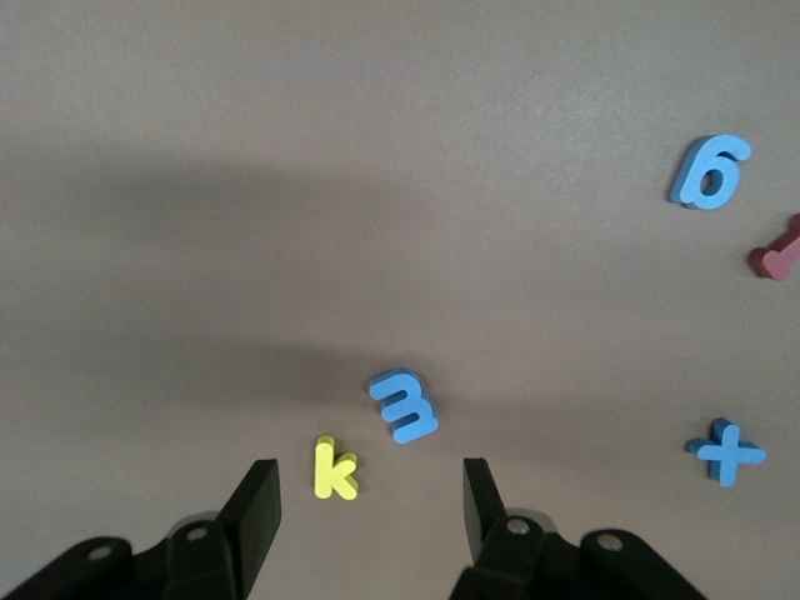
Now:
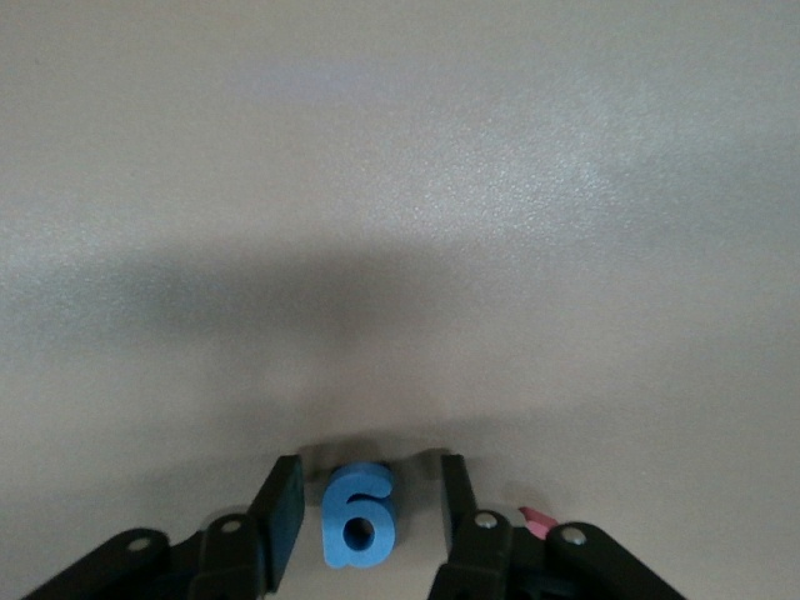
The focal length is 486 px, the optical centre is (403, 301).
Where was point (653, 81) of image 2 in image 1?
out of view
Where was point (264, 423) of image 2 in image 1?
[677, 80]
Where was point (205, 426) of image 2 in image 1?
[636, 68]
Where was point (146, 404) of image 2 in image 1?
[604, 34]
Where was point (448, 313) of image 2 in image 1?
out of view
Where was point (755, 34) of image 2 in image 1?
out of view
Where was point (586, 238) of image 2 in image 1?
out of view
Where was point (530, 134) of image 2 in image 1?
out of view
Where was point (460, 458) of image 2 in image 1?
on the gripper
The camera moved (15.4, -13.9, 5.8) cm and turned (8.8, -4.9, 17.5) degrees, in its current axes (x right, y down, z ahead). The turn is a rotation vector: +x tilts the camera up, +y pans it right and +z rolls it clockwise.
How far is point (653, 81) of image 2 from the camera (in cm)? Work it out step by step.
Same point in image 1: out of view, so can't triangulate
Depth by eye ≈ 14.5 cm
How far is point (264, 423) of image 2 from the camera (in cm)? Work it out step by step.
Same point in image 1: (677, 80)
Lens distortion: small
Corrected for the turn = (677, 80) rotated by (-8.8, 4.9, -17.5) degrees = (645, 81)
Disparity in x = 645 - 264 = 381 px
Pixels from centre = 645 - 403 = 242 px
Depth = (focal length × move right - pixels from centre × move ahead) / disparity = (486 × 15.4 - 242 × 5.8) / 381 = (7484.4 - 1403.6) / 381 = 6080.8 / 381 = 16.0 cm
